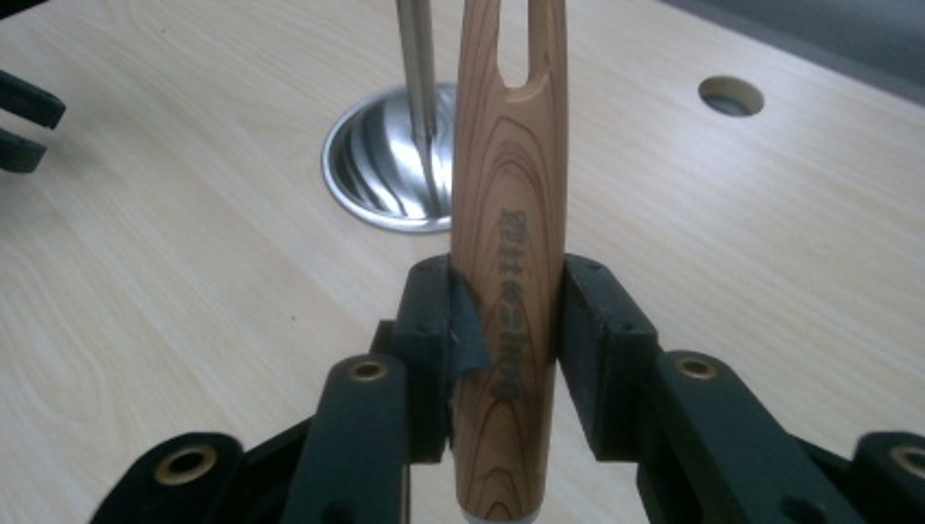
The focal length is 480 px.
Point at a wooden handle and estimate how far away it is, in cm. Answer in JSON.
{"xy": [511, 123], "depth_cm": 8.3}
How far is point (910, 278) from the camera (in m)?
0.286
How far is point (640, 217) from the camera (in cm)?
31.1
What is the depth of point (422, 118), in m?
0.315
